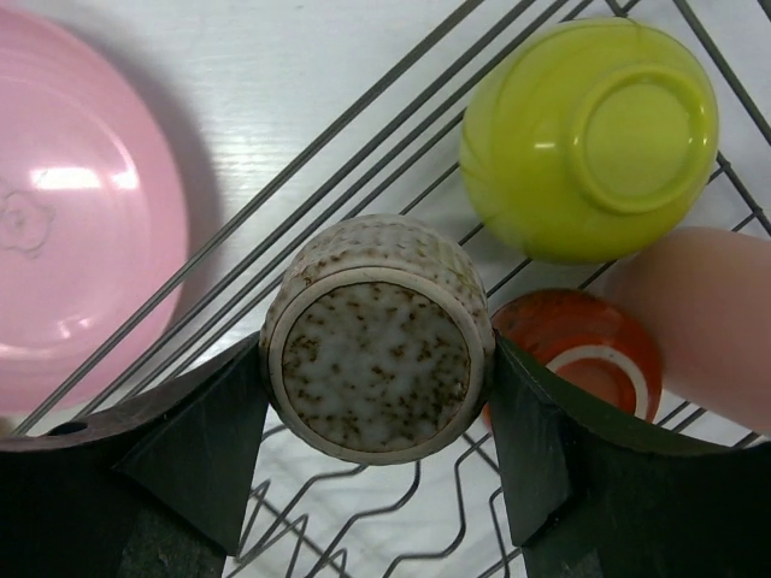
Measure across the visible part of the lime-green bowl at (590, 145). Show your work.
Physical size ≈ 9.7 cm
Opposite edges: (463, 140), (716, 140)
Apparent size = 716 - 463 = 253 px
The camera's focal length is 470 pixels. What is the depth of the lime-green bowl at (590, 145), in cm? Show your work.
Depth = focal length · physical size / apparent size = 470 · 9.7 / 253 = 18.0 cm
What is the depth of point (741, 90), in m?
0.237
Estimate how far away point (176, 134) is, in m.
0.240
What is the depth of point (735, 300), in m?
0.166
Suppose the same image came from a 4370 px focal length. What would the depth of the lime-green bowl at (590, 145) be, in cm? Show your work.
Depth = focal length · physical size / apparent size = 4370 · 9.7 / 253 = 167.5 cm
